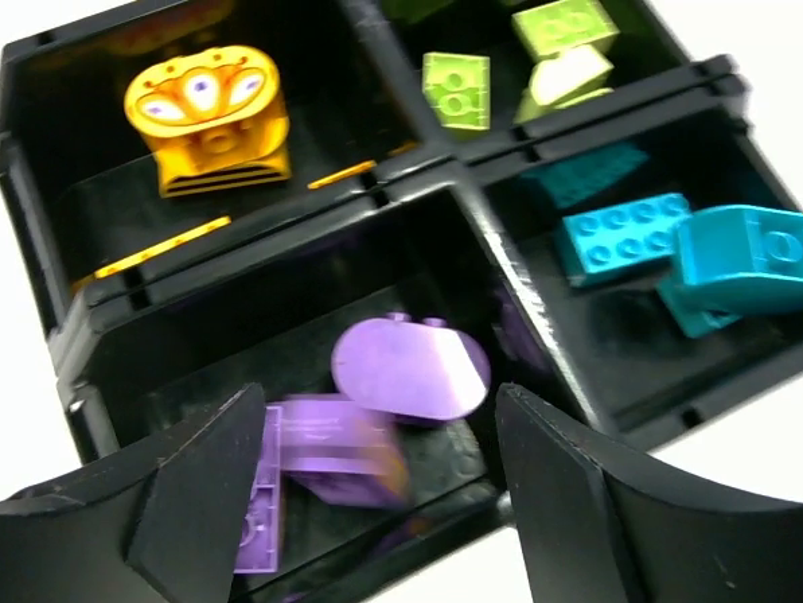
1. Say whether the arm needs to shift left or right to align with the blurred purple brick located at x=335, y=451.
left
2. fingertips to the blurred purple brick located at x=335, y=451, forward component along the gripper's pointing direction only?
around 0.6 inches
